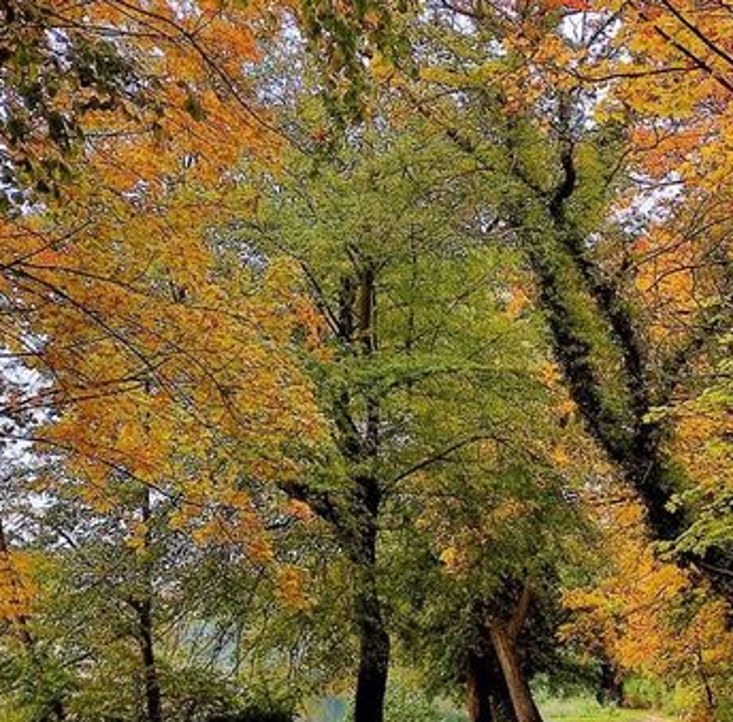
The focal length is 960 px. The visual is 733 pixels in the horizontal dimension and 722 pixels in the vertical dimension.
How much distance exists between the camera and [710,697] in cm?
2150

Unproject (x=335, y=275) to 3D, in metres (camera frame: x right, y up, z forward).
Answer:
(-0.48, 1.37, 15.83)

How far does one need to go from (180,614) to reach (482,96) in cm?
855

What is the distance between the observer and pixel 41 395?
23.5 ft

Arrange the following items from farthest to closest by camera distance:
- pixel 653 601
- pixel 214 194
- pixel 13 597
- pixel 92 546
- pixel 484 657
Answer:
pixel 484 657, pixel 653 601, pixel 92 546, pixel 214 194, pixel 13 597

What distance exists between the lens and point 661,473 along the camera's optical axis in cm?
1309

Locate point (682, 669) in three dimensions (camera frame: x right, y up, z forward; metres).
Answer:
(6.60, -6.45, 19.31)

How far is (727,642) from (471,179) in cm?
907

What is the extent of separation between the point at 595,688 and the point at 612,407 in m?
19.2

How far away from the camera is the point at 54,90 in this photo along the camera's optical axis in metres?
3.56

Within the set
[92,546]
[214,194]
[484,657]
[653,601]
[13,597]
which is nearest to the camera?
[13,597]

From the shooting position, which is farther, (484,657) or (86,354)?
(484,657)

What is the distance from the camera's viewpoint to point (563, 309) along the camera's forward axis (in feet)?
44.1

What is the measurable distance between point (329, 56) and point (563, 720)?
32405 mm

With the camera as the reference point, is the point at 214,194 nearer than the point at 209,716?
Yes

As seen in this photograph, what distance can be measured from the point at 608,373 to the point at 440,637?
1175 centimetres

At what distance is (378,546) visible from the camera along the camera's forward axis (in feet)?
56.7

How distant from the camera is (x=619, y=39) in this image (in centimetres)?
867

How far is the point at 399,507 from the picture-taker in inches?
648

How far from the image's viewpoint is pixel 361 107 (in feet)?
12.6

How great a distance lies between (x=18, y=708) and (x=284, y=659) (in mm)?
4089

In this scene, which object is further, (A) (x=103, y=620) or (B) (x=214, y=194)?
(A) (x=103, y=620)

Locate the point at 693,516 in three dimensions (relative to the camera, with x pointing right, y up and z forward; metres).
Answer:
(4.43, -2.11, 12.63)
